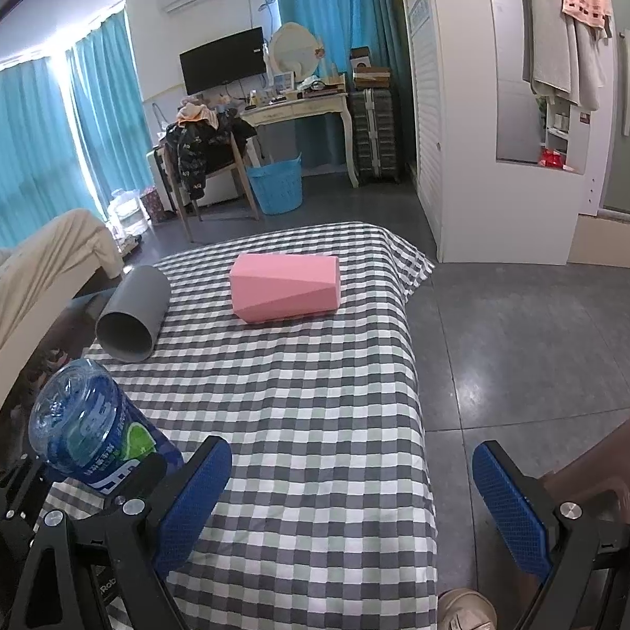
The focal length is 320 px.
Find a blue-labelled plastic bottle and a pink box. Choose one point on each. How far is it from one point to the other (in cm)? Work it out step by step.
Blue-labelled plastic bottle: at (87, 430), depth ≈ 12.2 cm
Pink box: at (270, 286), depth ≈ 27.7 cm
Gap in the image plane ≈ 11.8 cm
Depth gap = 27.7 − 12.2 = 15.5 cm
Straight-line distance = √(gap in the image plane² + depth gap²) = √(11.8² + 15.5²) = 19.5 cm
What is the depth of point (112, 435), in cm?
13.6
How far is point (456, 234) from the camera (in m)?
1.185
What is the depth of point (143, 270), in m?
0.314
